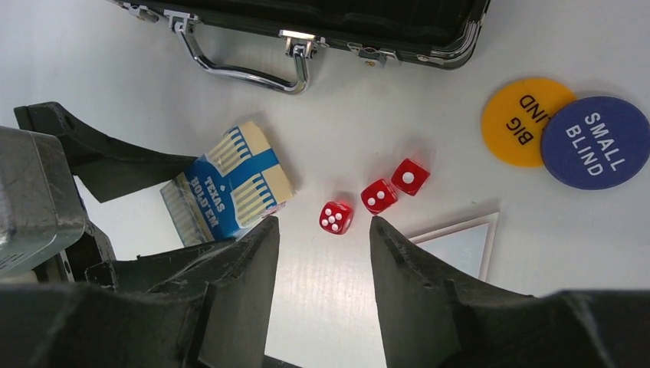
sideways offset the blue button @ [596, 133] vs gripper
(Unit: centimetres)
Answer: Right by 13.7 cm.
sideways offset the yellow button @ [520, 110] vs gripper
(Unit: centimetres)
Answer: Right by 10.8 cm.
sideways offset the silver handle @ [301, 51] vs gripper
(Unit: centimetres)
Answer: Left by 1.4 cm.
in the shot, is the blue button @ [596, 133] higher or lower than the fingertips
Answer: Higher.
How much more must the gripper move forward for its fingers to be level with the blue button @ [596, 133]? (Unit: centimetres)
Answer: Approx. 4.2 cm.
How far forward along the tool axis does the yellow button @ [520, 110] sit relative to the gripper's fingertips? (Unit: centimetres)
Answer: Approx. 6.4 cm.
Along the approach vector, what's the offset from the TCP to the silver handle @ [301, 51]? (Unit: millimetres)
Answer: Approx. 109 mm.
